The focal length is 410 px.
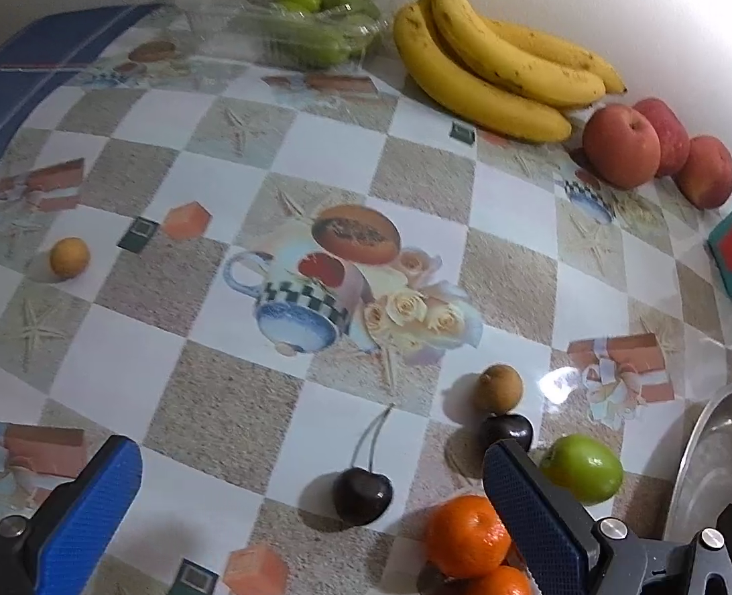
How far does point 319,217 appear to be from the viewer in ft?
0.816

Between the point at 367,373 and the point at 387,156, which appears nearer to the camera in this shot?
the point at 367,373

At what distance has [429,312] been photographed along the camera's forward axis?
23.2cm

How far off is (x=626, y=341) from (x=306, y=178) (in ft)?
0.803

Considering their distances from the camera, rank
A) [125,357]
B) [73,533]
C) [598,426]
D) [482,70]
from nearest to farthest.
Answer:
[73,533] < [125,357] < [598,426] < [482,70]

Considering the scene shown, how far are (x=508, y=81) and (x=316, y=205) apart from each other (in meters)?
0.188

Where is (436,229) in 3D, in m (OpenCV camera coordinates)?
(0.045, -0.043, 0.256)

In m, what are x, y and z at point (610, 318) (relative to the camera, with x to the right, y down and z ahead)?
(0.170, 0.012, 0.249)

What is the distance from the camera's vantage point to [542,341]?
0.234 m

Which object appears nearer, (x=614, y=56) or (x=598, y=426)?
(x=598, y=426)

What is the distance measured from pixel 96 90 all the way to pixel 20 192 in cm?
12.1

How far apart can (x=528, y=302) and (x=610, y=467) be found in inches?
4.38

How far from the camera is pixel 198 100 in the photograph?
0.927ft

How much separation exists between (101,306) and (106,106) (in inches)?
7.59

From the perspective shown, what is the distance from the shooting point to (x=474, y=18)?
0.270m

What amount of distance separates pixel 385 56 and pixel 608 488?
0.385m

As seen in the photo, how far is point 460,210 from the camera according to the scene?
10.45 inches

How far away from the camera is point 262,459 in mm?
184

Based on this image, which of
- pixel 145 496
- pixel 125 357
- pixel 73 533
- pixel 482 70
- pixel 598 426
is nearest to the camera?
pixel 73 533

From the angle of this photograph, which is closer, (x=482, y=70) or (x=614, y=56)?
(x=482, y=70)

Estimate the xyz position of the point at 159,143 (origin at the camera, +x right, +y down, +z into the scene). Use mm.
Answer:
(-147, -116, 259)

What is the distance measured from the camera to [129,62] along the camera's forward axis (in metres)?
0.309

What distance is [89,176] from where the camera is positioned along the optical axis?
241mm
